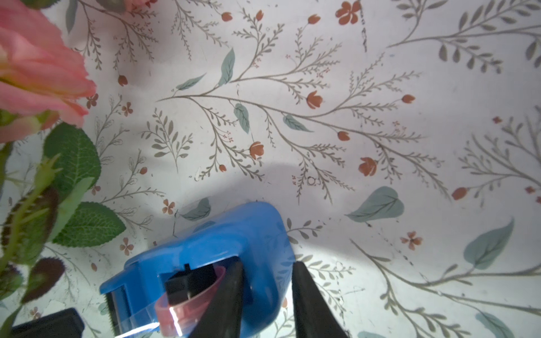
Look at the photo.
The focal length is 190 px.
1. how to center the jaws on the pinkish roll near <190, 310>? left or right, up or down, how much
left 0.035 m, then down 0.005 m
